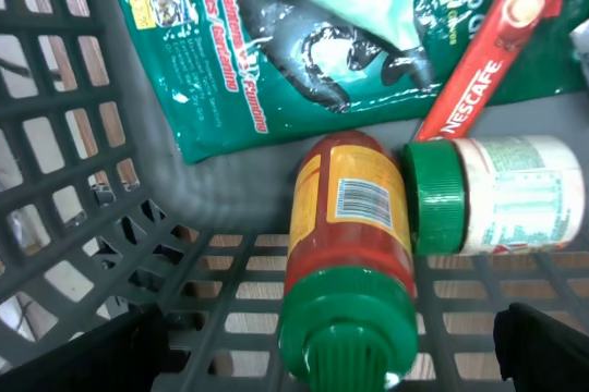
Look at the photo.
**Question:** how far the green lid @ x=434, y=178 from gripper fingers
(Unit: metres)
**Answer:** 0.113 metres.

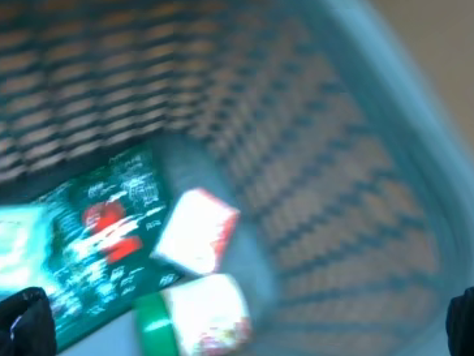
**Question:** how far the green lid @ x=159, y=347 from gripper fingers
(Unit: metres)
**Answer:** 0.272 metres.

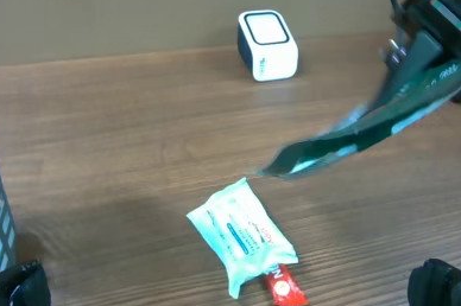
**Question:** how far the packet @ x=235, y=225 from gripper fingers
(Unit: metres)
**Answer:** 0.323 metres.

